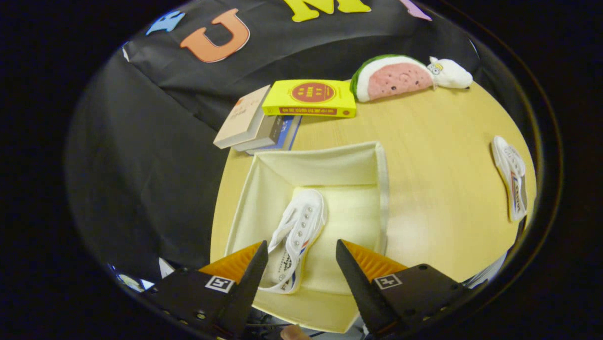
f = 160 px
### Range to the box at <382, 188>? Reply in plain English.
That's 15.0 cm.

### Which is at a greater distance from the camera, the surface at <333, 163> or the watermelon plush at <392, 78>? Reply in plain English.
My answer is the watermelon plush at <392, 78>.

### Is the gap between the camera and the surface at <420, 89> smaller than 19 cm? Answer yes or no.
no

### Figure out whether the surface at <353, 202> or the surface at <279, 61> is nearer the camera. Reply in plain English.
Pretty sure it's the surface at <353, 202>.

